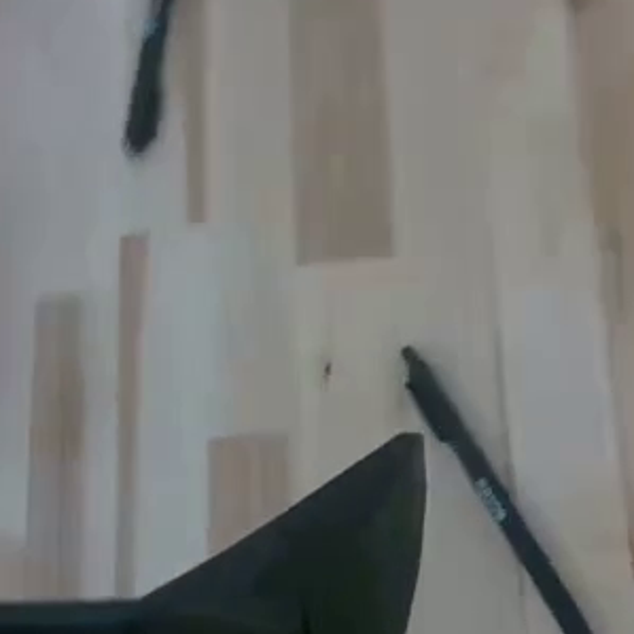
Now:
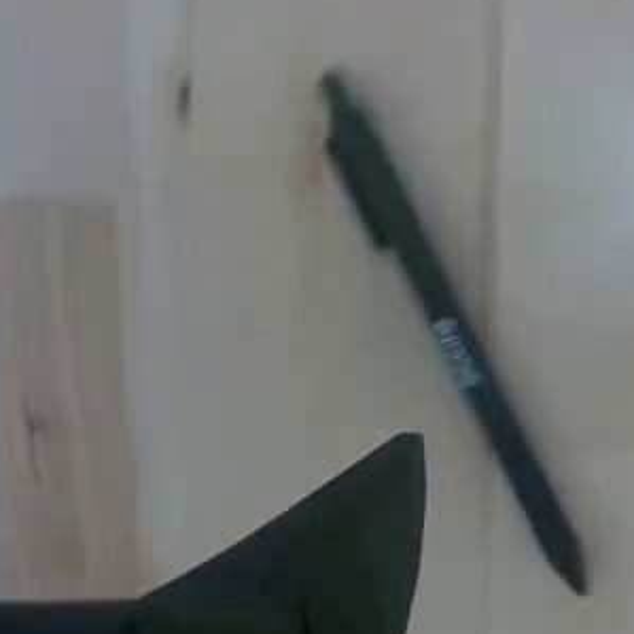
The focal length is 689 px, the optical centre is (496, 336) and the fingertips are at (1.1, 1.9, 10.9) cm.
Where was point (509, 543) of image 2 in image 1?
[539, 623]
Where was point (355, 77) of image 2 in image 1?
[420, 349]
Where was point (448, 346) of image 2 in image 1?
[486, 495]
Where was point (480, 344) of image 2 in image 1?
[505, 492]
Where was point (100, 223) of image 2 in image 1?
[279, 449]
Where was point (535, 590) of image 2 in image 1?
out of view
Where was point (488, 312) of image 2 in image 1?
[509, 473]
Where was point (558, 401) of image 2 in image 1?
[560, 525]
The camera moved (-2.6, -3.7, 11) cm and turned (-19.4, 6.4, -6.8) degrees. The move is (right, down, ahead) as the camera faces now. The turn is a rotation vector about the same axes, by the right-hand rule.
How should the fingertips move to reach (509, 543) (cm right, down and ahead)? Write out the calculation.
Same point in image 1: (539, 623)
Lens distortion: small
Without the rotation = (539, 623) rotated by (19.4, -6.4, 6.8) degrees = (443, 374)
Disparity in y = 374 − 543 = -169 px
Pixels from centre = 374 − 336 = 38 px
Depth = (focal length × move down − pixels from centre × move ahead) ÷ disparity = (689 × (-3.7) − 38 × 11) ÷ (-169) = (-2549.3 − 418) ÷ (-169) = -2967.3 ÷ (-169) = 17.6 cm
Right of the camera = (x − centre x) × depth ÷ focal length = (509 − 496) × 17.6 ÷ 689 = 0.3 cm
Down from the camera = (y − centre y) × depth ÷ focal length = (543 − 336) × 17.6 ÷ 689 = 5.3 cm
From the fingertips = (right, down, depth) − fingertips = (0.3, 5.3, 17.6) − (1.1, 1.9, 10.9) = (-0.8, 3.4, 6.7) cm
Between the fingers? no
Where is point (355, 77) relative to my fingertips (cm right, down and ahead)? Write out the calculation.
Same point in image 1: (420, 349)
Lens distortion: small, but there's too little parallax to triangulate reliably
Estimated depth ≈ 16.7 cm
Right of the camera = (x − centre x) × depth ÷ focal length = (355 − 496) × 16.7 ÷ 689 = -3.4 cm
Down from the camera = (y − centre y) × depth ÷ focal length = (77 − 336) × 16.7 ÷ 689 = -6.3 cm
From the fingertips = (right, down, depth) − fingertips = (-3.4, -6.3, 16.7) − (1.1, 1.9, 10.9) = (-4.5, -8.2, 5.8) cm
Between the fingers? no
